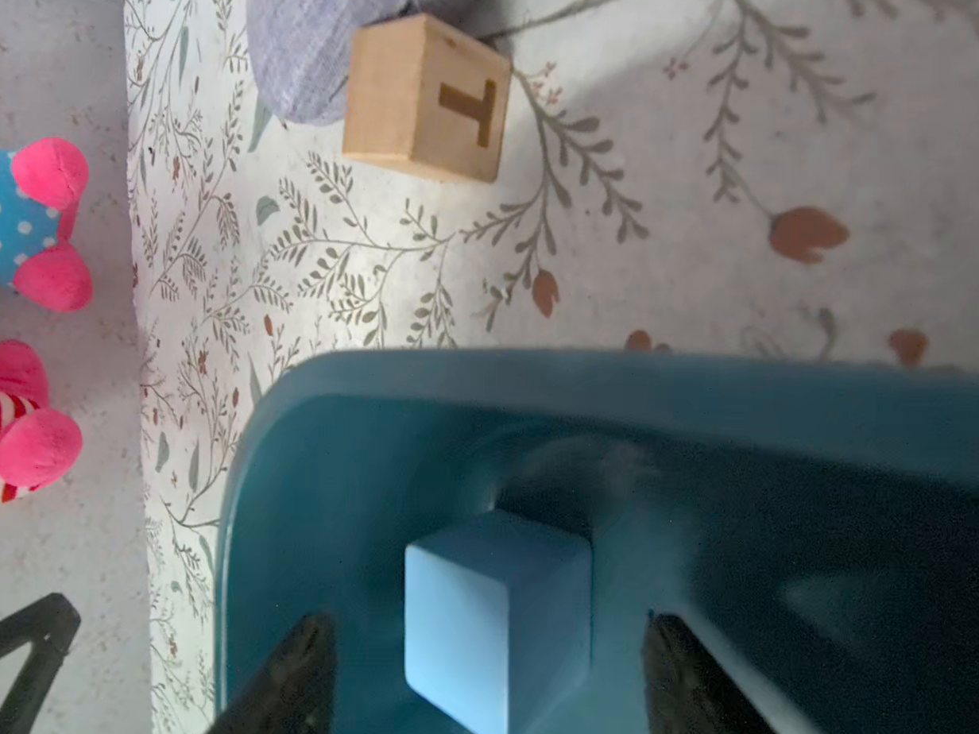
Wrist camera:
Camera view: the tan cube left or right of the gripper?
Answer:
left
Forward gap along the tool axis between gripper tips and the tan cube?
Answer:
7.1 cm
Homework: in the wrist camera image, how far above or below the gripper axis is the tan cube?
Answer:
up: 8.3 cm
